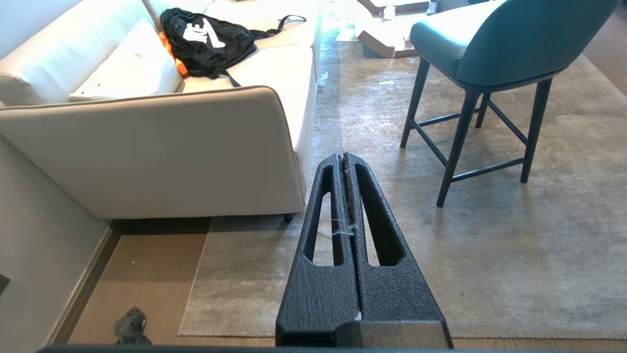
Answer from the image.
- point (x=573, y=88) observed depth: 169 centimeters
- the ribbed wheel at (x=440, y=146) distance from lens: Not in the image
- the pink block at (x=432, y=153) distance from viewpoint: Not found
- cloth (x, y): (x=128, y=326)
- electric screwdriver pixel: Not found
